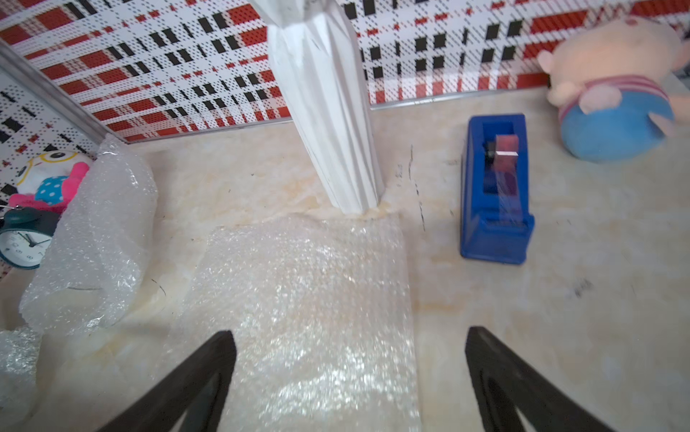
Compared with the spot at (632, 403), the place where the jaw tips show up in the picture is higher.
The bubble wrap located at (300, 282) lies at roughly 310 mm from the camera.
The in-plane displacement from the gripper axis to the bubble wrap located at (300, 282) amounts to 62 mm to the left and 126 mm down.
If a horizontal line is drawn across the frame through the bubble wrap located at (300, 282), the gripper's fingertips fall below it.
